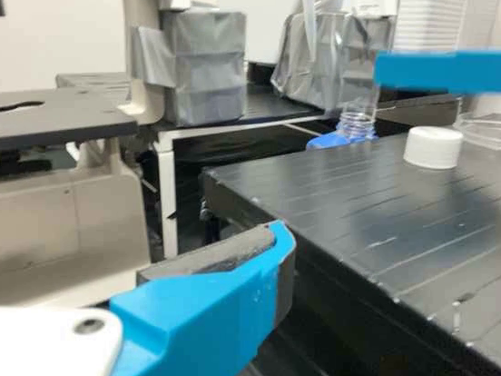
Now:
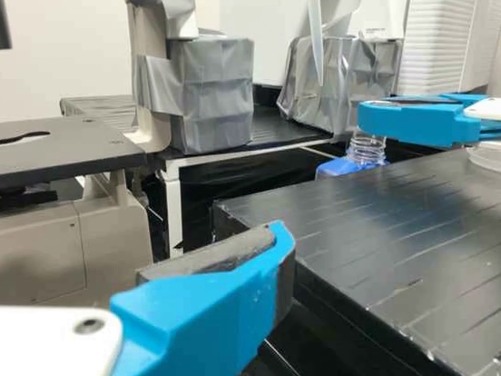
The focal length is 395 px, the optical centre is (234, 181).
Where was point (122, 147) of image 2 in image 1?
[114, 116]
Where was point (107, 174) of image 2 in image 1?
[101, 144]
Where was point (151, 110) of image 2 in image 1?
[144, 82]
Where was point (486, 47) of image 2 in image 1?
[481, 28]
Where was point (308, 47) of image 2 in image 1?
[301, 23]
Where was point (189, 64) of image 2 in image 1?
[181, 35]
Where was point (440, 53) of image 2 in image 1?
[433, 31]
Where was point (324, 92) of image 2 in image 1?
[317, 68]
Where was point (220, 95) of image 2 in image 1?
[212, 68]
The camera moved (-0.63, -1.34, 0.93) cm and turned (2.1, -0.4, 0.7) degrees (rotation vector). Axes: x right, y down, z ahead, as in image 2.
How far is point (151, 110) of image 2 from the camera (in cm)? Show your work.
Same point in image 1: (144, 82)
Lens distortion: small
Without the rotation = (144, 82) rotated by (-2.1, 0.4, -0.7) degrees = (147, 98)
Disparity in y = 98 - 110 = -12 px
Pixels from centre = 98 - 181 = -83 px
Depth = (focal length · move down - pixels from centre · move ahead) / disparity = (395 · (-1.34) - (-83) · 0.93) / (-12) = (-529.3 - (-77.19)) / (-12) = -452.11 / (-12) = 37.7 cm
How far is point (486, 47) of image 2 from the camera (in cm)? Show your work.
Same point in image 1: (481, 28)
Lens distortion: small
Without the rotation = (481, 28) rotated by (-2.1, 0.4, -0.7) degrees = (480, 41)
Disparity in x = 480 - 486 = -6 px, too small to triangulate
Estimated depth ≈ 65.4 cm
